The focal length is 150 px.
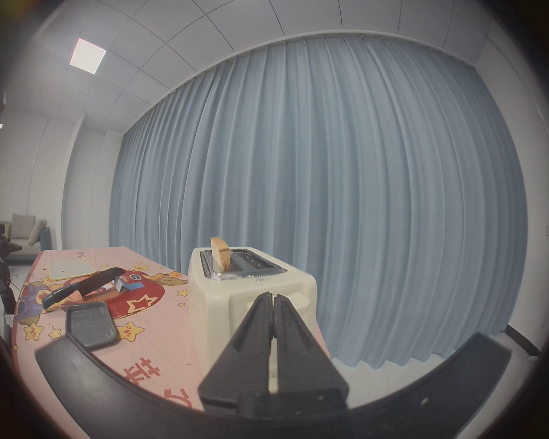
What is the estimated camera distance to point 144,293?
1.001ft

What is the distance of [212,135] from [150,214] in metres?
1.174

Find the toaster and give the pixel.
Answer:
(228,309)

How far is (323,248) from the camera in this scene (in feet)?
2.675

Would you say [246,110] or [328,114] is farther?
[246,110]

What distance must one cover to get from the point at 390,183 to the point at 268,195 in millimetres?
702

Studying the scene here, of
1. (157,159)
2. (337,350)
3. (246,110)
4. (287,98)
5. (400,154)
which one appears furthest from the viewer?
(157,159)

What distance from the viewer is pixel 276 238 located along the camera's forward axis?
0.868 metres

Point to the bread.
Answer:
(220,253)

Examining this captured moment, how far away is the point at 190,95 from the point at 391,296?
9.019 ft

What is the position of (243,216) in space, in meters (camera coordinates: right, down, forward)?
(-0.195, -0.016, 0.943)

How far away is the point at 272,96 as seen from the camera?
97.4 cm

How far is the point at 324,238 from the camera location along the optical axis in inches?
32.09

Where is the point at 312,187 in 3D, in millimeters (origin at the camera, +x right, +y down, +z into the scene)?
(216, -175, 805)

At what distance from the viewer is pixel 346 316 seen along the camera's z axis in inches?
29.42

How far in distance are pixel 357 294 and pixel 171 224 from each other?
156.7 cm

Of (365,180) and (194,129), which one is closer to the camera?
(365,180)

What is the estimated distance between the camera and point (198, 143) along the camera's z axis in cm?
114.7

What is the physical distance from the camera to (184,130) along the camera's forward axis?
1.276 metres
